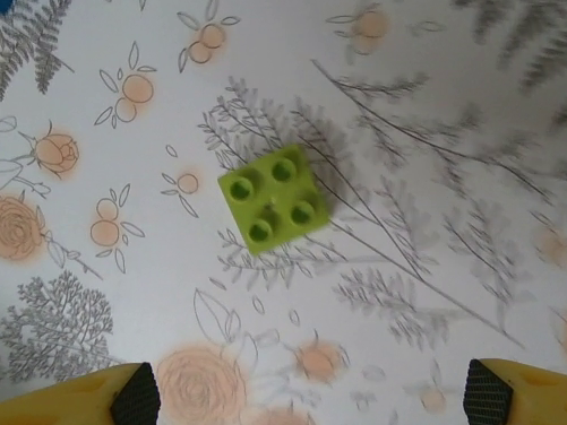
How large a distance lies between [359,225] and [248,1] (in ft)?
0.318

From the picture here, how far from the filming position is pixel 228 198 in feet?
0.522

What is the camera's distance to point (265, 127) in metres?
0.175

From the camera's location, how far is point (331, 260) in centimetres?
17.6

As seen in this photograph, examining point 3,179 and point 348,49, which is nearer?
point 348,49

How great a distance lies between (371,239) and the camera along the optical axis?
0.173 m

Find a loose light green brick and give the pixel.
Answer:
[274, 198]

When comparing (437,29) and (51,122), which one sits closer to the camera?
(437,29)

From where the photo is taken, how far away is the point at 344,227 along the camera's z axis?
17.4 centimetres

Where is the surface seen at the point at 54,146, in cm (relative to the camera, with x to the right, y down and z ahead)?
(-9.5, -2.8, 18.9)

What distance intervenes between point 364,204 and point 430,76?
0.054 metres

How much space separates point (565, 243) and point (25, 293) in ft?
0.736

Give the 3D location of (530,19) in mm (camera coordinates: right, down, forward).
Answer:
(91, -71, 156)

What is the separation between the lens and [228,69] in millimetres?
175

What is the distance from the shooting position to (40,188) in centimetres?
19.2

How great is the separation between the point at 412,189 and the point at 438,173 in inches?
0.45

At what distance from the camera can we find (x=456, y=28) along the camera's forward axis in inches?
6.32
